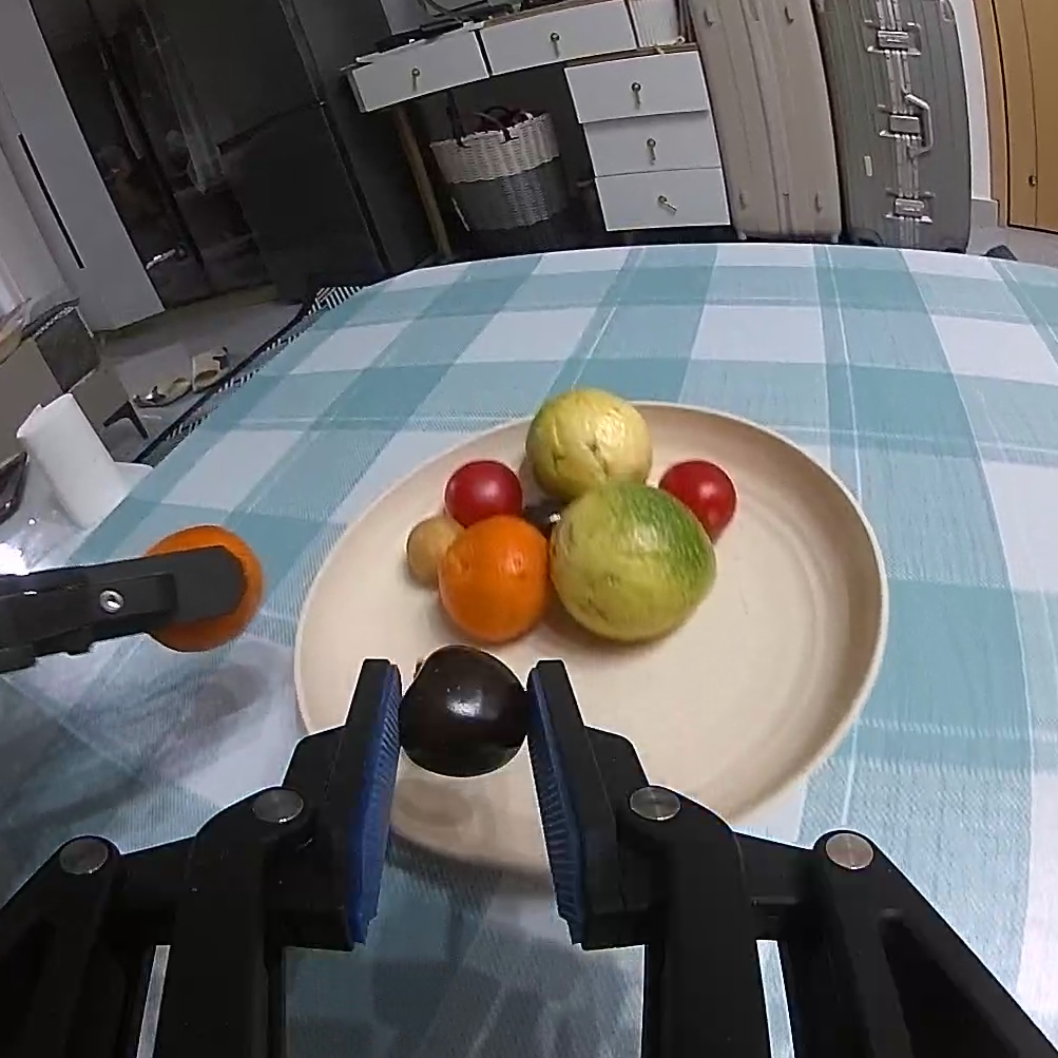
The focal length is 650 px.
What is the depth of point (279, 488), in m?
0.371
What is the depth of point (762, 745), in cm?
17.1
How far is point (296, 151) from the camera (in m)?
2.014
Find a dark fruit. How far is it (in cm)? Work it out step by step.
Position in the image: (464, 711)
Edge pixels: (464, 648), (464, 776)
Span in pixels = 776 - 648 = 128 px
Actual span ≈ 2.6 cm
Distance = focal length * actual span / span in pixels = 650 * 2.6 / 128 = 13.2 cm
